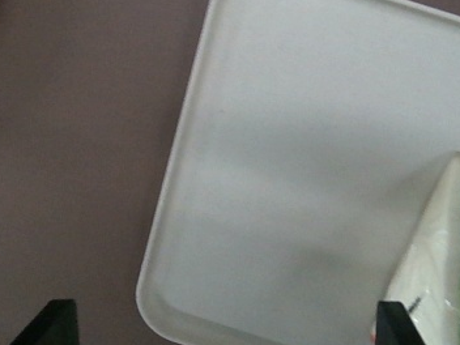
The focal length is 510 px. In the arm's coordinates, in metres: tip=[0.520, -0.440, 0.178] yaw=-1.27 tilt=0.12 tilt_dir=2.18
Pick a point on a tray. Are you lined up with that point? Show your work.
Tray: pixel (336, 92)
Spot straight below the gripper: (277, 173)
Error right in the picture ~ 0.037 m
Error up in the picture ~ 0.052 m
Picture right, in the arm's axes = (cos(yaw), sin(yaw)) = (cos(-1.27), sin(-1.27)) = (0.296, -0.955)
Picture up, in the arm's axes = (-sin(yaw), cos(yaw)) = (0.955, 0.296)
Move = error right * picture right + error up * picture up = 0.037 * (0.296, -0.955) + 0.052 * (0.955, 0.296) = (0.061, -0.020) m
Goal = tip + move = (0.520, -0.440) + (0.061, -0.020) = (0.581, -0.460) m
Distance to move = sqrt(0.061**2 + (-0.020)**2) = 0.064 m
Lined up (within 0.02 m)? 0.064 >= 0.02, so no
